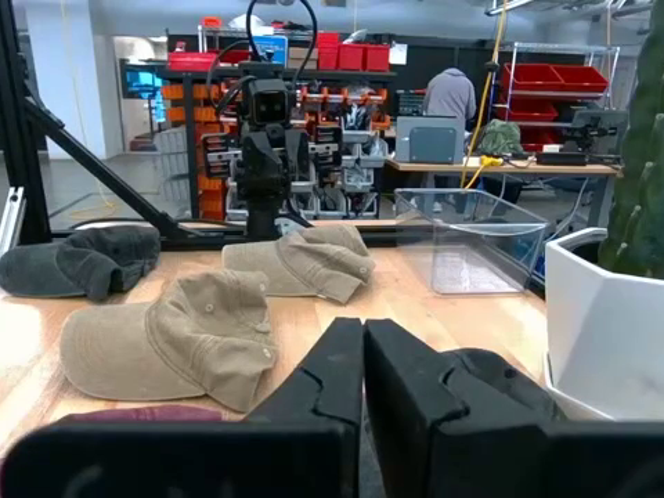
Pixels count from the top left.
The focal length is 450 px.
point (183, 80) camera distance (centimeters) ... 262
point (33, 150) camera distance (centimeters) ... 66
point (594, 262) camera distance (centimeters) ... 38
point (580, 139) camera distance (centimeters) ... 331
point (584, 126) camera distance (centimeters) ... 336
